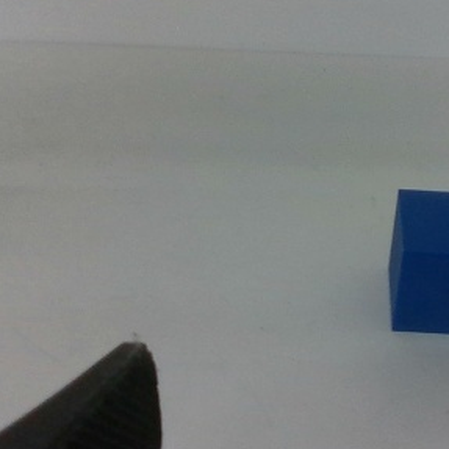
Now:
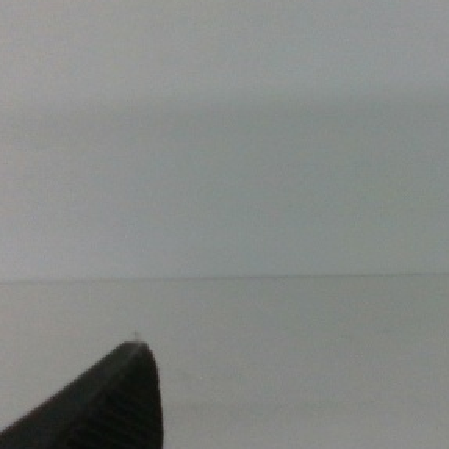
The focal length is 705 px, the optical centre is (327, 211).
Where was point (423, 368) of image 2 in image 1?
[292, 120]
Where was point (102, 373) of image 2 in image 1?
on the gripper
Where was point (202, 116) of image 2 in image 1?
out of view
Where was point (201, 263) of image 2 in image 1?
[48, 23]
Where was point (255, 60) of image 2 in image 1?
out of view
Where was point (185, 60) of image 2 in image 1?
out of view
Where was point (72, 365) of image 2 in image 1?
out of view
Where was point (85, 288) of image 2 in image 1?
out of view
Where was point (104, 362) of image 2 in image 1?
on the gripper
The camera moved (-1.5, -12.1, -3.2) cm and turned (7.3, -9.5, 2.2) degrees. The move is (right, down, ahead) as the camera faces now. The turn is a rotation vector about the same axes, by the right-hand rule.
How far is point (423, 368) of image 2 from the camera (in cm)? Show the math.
In image 1: (292, 120)
Lens distortion: small
Corrected for the turn = (292, 120) rotated by (-7.3, 9.5, -2.2) degrees = (407, 209)
Shift in y = 209 - 368 = -159 px
Pixels from centre = 209 - 211 = -2 px
Depth = (focal length · move down - pixels from centre · move ahead) / shift = (705 · (-12.1) - (-2) · (-3.2)) / (-159) = (-8530.5 - 6.4) / (-159) = -8536.9 / (-159) = 53.7 cm
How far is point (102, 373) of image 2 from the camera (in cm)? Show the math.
In image 1: it moves with the camera, so can't triangulate
Depth by eye ≈ 10.3 cm
